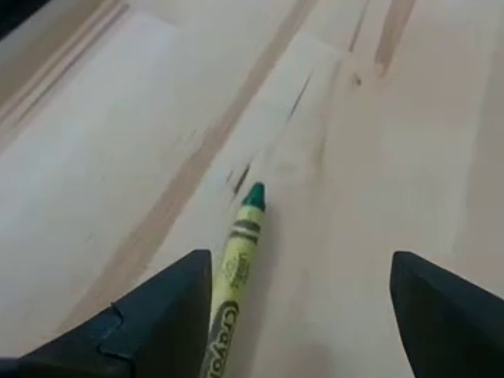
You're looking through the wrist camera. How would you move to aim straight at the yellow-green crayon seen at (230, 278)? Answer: Left: 21 mm; down: 12 mm
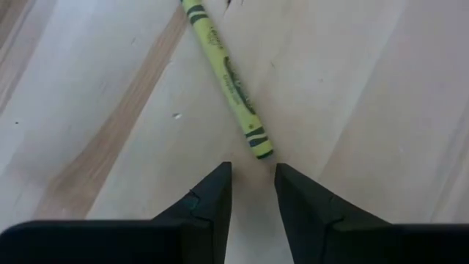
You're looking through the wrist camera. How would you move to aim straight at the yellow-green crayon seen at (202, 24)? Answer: Left: 24 mm; up: 65 mm
